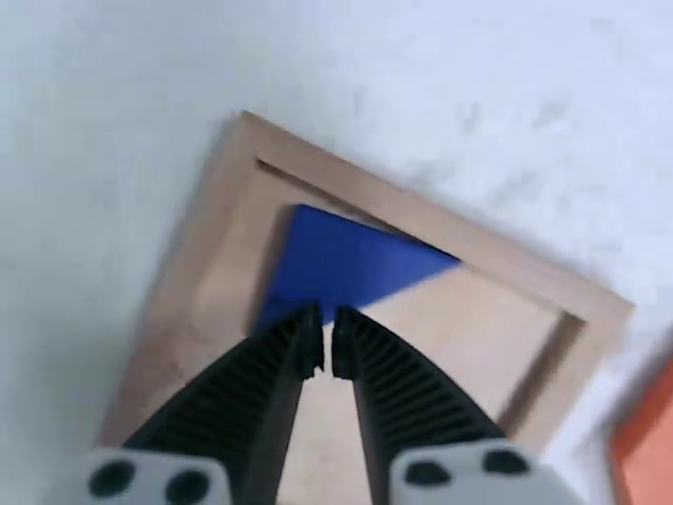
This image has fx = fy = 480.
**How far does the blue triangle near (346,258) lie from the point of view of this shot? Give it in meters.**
0.146 meters

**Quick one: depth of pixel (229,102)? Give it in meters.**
0.149 meters

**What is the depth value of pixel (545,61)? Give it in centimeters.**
14.1 centimeters

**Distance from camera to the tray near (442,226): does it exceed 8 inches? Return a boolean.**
false

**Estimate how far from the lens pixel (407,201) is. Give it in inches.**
5.8 inches

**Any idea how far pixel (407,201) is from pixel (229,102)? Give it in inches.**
2.5 inches

